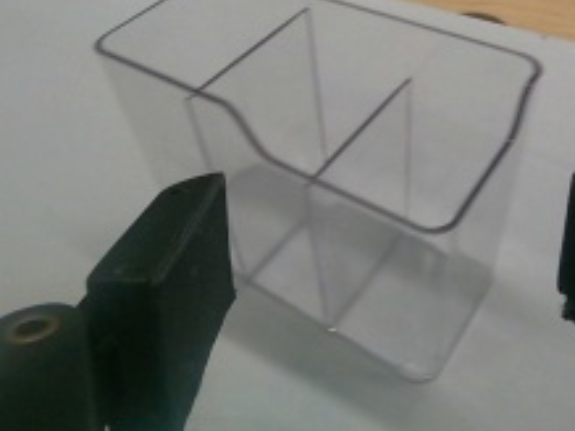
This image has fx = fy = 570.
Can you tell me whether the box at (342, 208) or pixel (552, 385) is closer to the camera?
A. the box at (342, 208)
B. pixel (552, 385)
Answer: A.
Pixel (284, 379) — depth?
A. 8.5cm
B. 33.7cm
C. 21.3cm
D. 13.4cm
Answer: C.
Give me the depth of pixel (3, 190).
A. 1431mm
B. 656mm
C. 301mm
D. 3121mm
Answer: C.
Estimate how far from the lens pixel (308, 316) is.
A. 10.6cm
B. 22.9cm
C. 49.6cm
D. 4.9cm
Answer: B.
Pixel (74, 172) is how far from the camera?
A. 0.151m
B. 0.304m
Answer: B.
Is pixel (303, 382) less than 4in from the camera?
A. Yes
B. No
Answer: B.
